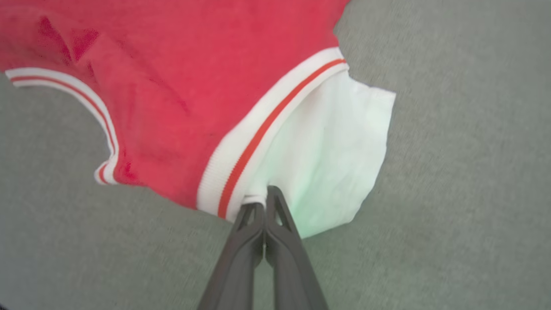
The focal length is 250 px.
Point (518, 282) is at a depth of 18 cm.
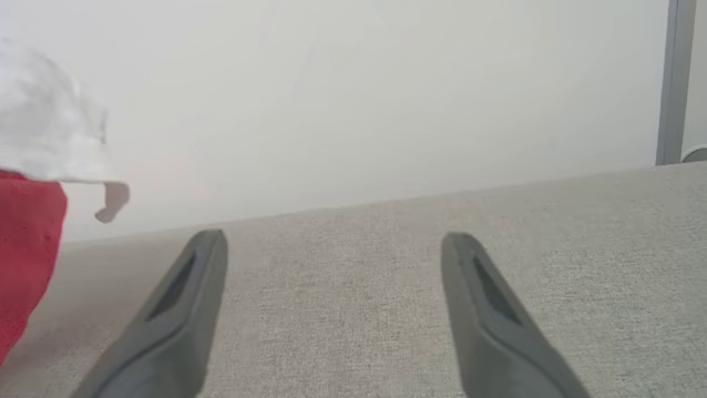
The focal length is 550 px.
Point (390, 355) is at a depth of 26 cm.
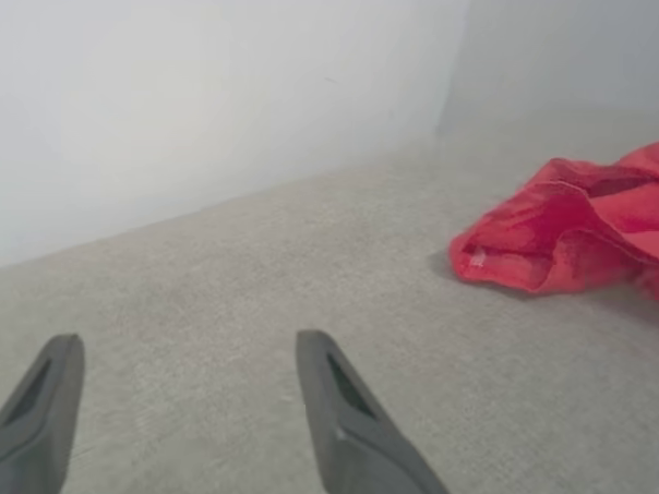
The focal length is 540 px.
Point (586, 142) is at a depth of 46 cm.
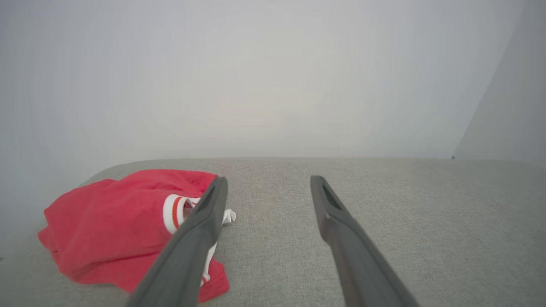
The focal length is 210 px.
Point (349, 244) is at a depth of 7 cm.
